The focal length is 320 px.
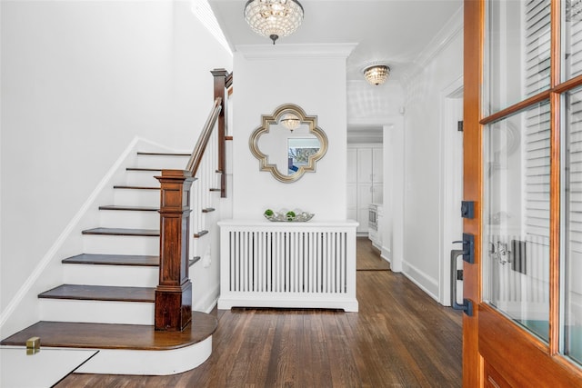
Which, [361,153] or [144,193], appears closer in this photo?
[144,193]

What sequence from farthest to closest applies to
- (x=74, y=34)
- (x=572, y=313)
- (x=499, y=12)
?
1. (x=74, y=34)
2. (x=499, y=12)
3. (x=572, y=313)

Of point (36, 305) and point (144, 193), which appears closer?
point (36, 305)

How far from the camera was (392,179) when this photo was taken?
4293 millimetres

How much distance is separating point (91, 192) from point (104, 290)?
3.06 ft

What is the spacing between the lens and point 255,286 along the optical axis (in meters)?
3.00

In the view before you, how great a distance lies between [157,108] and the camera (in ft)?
13.0

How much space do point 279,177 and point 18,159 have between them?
2.02 metres

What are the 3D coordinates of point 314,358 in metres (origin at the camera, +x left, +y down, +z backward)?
(-0.15, 1.06, -2.04)

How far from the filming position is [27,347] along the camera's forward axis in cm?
107

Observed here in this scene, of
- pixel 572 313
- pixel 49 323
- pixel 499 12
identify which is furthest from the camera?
pixel 49 323

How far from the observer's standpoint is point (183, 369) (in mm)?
1866

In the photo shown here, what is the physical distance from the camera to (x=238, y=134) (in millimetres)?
3287

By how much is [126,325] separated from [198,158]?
1211 mm

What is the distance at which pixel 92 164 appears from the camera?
2.69 m

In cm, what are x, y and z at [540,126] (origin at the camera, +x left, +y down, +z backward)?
(-56, -15, -72)

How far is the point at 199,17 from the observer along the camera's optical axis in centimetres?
455

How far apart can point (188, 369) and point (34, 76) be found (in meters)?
2.09

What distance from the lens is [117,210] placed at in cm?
273

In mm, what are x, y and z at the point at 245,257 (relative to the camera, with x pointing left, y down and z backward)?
(424, 600, -2994)

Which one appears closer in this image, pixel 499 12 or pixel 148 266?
pixel 499 12

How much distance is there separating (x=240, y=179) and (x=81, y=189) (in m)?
1.38

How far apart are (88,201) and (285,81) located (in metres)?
2.12
